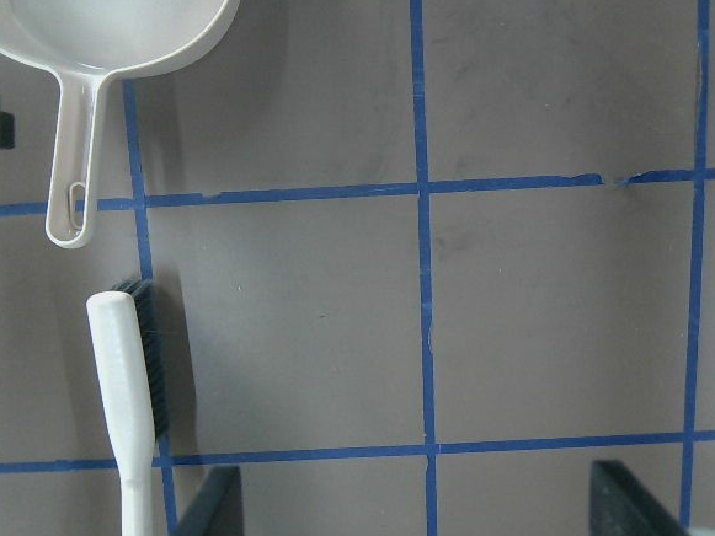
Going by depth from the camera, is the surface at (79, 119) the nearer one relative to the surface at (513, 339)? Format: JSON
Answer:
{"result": true}
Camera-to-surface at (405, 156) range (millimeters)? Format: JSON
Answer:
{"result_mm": 482}
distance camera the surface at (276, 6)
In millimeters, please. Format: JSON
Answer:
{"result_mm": 467}
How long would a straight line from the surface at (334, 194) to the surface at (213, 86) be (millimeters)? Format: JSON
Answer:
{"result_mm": 134}
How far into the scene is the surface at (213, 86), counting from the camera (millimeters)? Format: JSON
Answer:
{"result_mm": 478}
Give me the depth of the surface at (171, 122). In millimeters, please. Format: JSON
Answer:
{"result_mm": 484}
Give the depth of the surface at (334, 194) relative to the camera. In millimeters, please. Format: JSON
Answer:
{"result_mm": 489}
